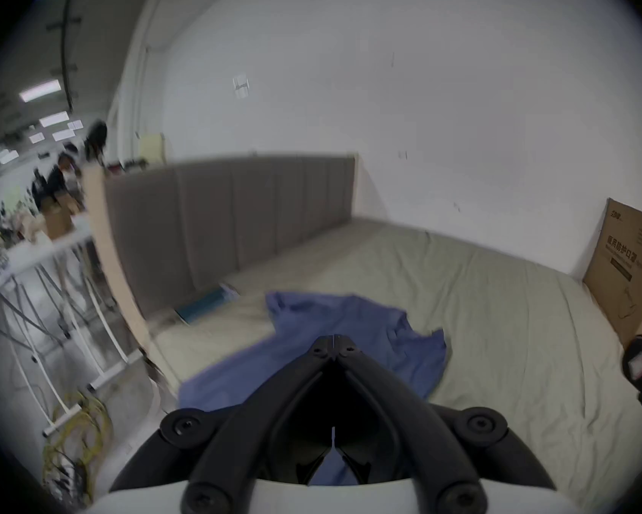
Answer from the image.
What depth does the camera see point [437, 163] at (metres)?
0.906

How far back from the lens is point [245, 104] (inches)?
54.7

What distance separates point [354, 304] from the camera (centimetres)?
49.6

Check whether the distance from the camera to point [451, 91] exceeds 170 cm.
No.

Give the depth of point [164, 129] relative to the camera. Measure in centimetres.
226.9

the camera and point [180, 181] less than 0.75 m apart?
Yes.

